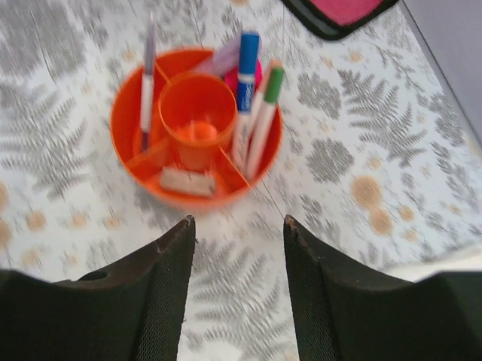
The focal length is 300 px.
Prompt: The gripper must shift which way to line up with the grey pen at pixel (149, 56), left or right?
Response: left

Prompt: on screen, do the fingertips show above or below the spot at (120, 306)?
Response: above

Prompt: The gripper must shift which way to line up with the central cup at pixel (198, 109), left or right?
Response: left

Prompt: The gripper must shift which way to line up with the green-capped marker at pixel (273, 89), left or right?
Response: right

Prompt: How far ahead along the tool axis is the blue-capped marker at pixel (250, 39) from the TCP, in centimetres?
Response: 14.9 centimetres

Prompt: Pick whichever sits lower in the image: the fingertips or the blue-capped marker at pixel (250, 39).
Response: the fingertips

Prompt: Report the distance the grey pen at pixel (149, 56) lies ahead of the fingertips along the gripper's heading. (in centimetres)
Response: 16.8 centimetres

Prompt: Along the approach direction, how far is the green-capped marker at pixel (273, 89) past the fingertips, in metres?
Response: 0.147 metres

